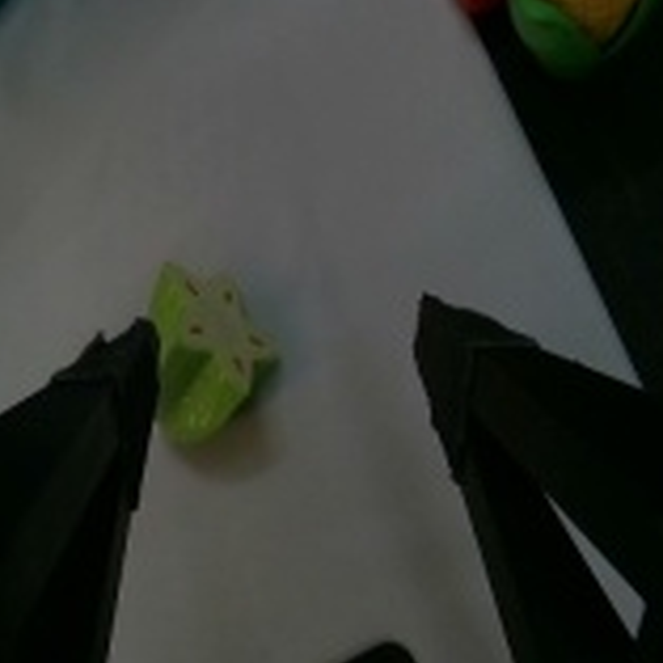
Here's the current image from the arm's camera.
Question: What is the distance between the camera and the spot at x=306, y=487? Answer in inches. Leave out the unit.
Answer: 8.3

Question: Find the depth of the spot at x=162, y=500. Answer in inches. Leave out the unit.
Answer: 8.8

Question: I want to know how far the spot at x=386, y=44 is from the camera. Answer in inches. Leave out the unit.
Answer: 8.6

